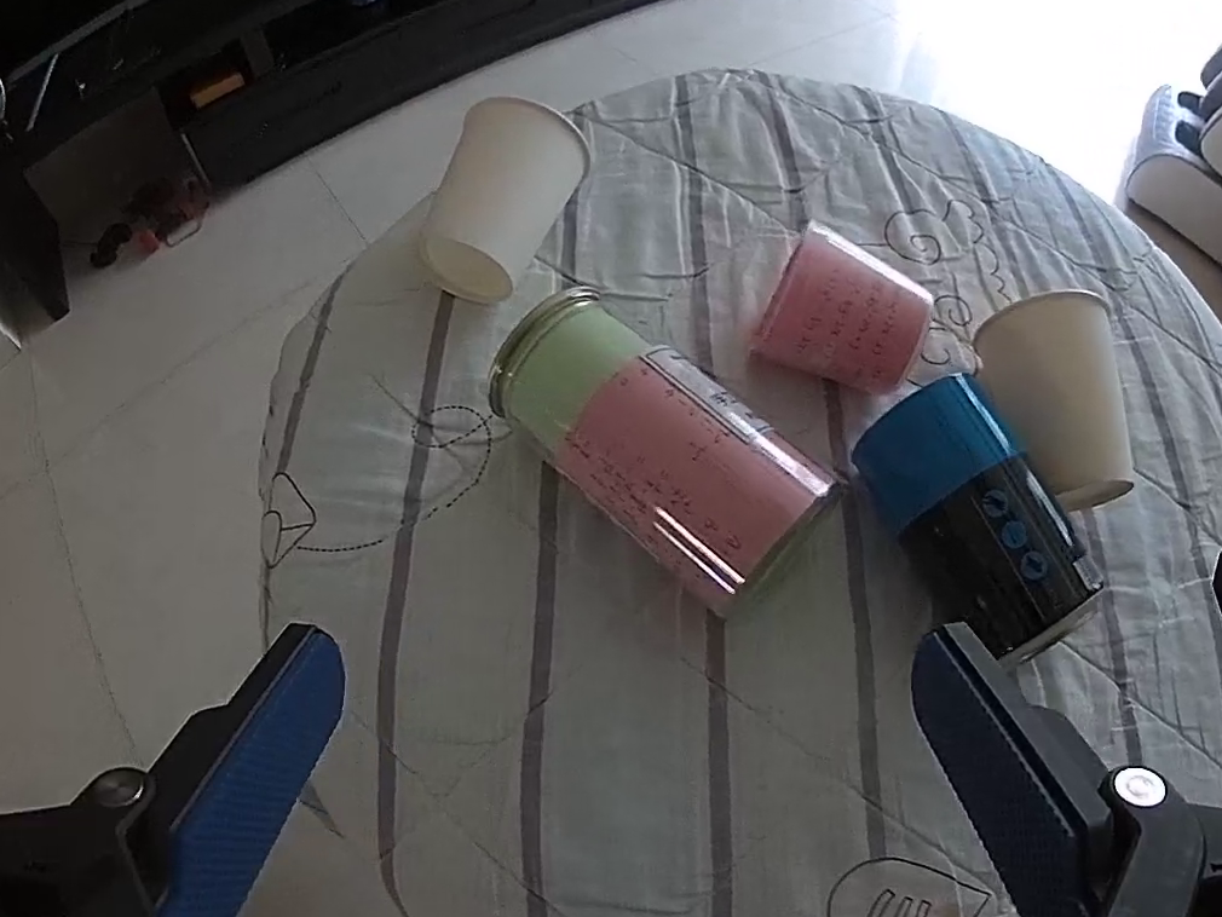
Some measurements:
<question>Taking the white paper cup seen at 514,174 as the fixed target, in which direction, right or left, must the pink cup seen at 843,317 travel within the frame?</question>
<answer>left</answer>
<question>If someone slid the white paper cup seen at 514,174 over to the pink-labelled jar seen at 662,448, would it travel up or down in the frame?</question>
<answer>down</answer>
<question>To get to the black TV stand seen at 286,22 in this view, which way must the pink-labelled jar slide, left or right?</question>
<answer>left</answer>
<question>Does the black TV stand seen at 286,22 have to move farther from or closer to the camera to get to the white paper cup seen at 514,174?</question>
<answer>closer</answer>
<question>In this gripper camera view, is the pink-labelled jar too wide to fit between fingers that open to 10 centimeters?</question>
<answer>no</answer>
